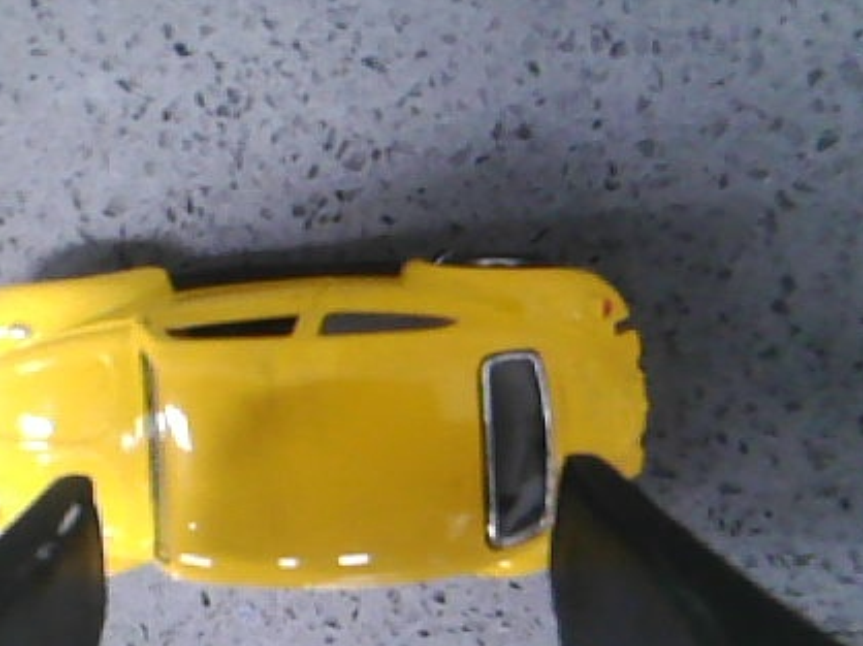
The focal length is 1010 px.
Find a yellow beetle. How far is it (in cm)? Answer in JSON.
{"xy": [325, 428], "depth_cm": 13.6}
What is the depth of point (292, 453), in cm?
13.7
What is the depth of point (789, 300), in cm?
16.0
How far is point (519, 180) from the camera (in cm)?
16.4
